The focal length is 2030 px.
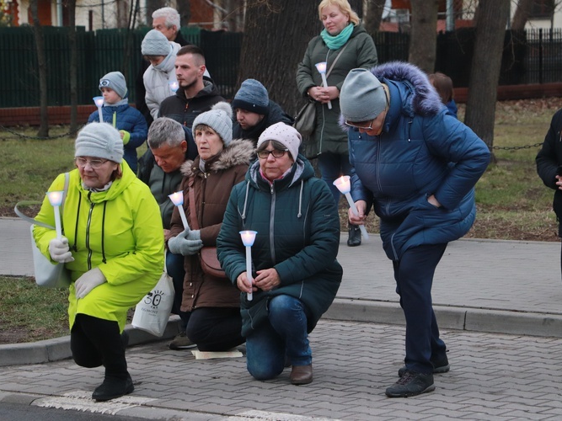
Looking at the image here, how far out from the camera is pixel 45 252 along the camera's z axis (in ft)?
35.6

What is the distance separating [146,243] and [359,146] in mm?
1324

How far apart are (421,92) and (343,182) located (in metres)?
0.66

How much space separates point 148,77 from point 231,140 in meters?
5.77

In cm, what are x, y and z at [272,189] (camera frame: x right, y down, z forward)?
(-5, -12, 1175)

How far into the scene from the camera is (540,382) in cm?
1152

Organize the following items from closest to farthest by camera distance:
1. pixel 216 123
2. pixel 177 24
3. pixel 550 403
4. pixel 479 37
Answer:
pixel 550 403 < pixel 216 123 < pixel 177 24 < pixel 479 37

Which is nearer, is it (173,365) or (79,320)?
(79,320)

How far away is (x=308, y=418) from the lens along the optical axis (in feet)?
33.3

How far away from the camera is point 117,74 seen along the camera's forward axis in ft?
61.6

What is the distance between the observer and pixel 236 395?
1124cm

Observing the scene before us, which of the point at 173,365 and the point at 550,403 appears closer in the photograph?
the point at 550,403

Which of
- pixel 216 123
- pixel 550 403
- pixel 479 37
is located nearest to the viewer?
pixel 550 403

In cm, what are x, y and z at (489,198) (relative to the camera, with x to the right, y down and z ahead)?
(275, -16, 2684)

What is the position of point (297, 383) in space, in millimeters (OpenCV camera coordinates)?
(92, 998, 11683)

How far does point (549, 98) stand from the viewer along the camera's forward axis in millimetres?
66030

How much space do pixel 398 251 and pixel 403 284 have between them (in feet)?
0.71

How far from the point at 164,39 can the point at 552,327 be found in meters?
6.08

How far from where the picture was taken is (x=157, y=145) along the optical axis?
44.2ft

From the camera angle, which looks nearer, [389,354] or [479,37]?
[389,354]

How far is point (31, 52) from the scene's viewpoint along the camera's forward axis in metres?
49.8

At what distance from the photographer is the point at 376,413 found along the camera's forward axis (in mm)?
10364

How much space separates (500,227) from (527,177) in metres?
9.00
